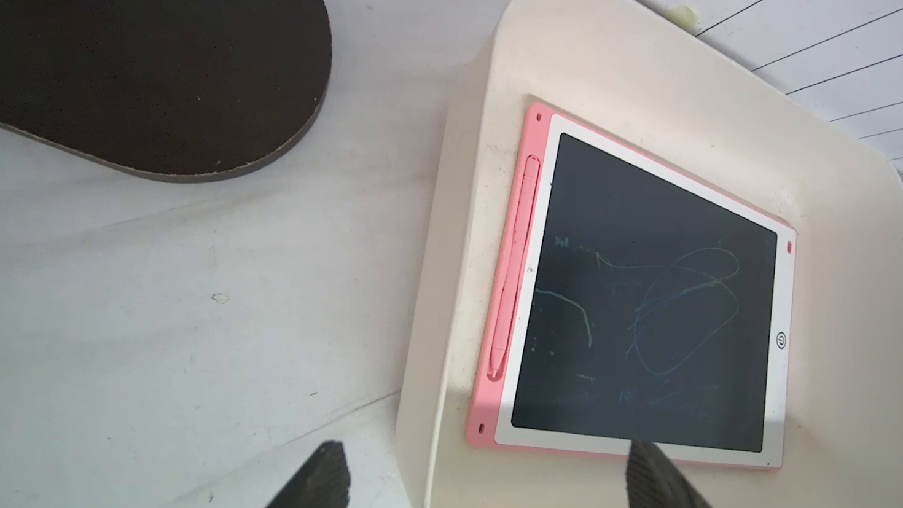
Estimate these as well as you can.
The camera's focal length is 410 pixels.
Operator: If this photo were flipped vertically, would the writing tablet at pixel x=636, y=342 appear on the left or right side of the gripper?
Robot: Right.
Operator: If the photo were rotated 360 degrees, which side would the writing tablet end up on, right or left?
Robot: Right.
